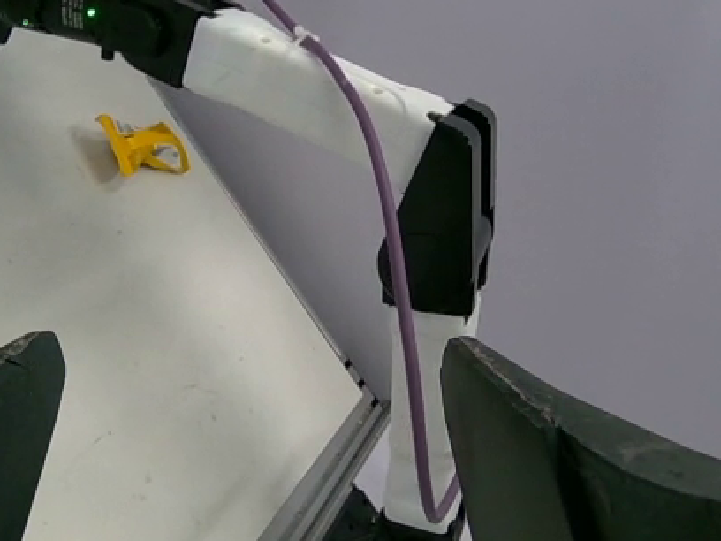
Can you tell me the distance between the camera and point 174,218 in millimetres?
712

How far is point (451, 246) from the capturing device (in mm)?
444

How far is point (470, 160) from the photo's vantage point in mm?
421

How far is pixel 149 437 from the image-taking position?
55.5 centimetres

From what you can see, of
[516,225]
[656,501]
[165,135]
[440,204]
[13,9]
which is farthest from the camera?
[516,225]

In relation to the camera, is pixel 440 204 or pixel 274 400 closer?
pixel 440 204

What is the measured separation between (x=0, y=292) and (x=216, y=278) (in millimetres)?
249

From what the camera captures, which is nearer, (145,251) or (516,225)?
(145,251)

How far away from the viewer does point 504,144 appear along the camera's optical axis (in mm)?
739

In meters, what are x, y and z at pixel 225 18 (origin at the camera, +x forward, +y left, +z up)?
(0.460, 0.091, 0.170)

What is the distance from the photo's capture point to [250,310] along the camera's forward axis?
74.2 centimetres

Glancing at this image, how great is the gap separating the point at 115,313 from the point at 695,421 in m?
0.598

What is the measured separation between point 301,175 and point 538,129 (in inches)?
10.67

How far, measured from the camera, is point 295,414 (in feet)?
2.365

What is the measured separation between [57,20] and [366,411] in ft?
1.786

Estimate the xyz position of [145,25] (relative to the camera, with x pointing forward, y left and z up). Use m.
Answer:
(0.453, 0.145, 0.166)

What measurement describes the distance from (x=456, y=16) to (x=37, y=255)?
468mm

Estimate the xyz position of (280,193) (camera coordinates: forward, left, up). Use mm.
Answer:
(844, 99, 94)

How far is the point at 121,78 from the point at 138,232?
0.686 ft

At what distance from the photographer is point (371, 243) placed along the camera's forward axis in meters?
0.826

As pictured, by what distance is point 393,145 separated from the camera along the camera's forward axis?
446 millimetres

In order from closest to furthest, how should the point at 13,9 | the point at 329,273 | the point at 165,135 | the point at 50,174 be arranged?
the point at 13,9
the point at 50,174
the point at 165,135
the point at 329,273

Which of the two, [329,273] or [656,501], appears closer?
[656,501]
